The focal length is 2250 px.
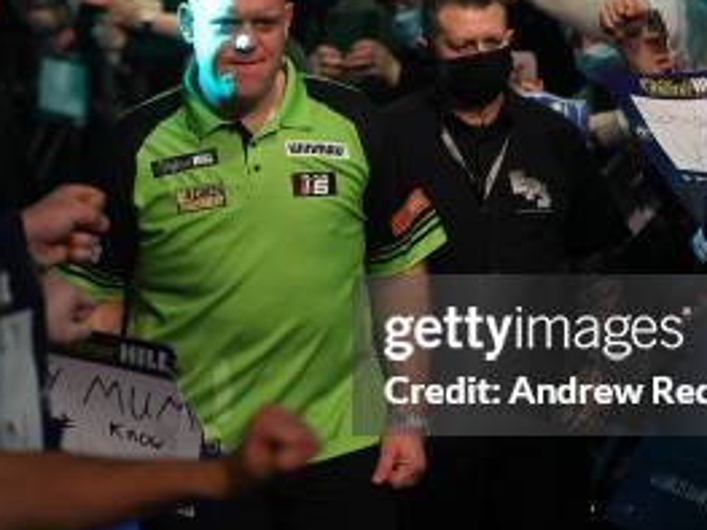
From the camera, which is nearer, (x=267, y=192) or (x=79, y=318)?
(x=79, y=318)

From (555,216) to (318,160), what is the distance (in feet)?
3.49

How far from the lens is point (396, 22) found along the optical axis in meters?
8.52

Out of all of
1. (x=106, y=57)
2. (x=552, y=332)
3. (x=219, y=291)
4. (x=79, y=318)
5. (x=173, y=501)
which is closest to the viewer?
(x=173, y=501)

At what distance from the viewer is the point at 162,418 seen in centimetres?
514

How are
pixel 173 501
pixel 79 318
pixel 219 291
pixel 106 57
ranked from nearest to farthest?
pixel 173 501
pixel 79 318
pixel 219 291
pixel 106 57

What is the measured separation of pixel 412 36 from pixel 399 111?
215 centimetres

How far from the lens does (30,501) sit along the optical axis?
2921mm

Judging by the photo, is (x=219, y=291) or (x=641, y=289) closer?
(x=219, y=291)

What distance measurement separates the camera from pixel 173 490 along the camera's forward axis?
9.58 feet

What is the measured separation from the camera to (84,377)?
518cm

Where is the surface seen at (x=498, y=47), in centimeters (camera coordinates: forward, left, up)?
(633, -41, 61)

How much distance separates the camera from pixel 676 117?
6.30 metres

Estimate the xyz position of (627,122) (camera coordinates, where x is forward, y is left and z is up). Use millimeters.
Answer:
(6453, -779, 407)

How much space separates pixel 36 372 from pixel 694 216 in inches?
136

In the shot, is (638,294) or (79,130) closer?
(638,294)

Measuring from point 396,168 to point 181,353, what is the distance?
0.74m

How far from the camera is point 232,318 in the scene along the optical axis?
545 centimetres

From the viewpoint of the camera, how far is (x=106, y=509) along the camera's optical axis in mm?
2918

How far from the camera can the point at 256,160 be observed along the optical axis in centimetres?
549

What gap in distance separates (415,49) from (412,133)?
1.96 meters

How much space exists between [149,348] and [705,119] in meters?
2.01

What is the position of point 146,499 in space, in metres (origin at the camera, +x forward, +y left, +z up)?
(2.92, 0.27, -0.30)
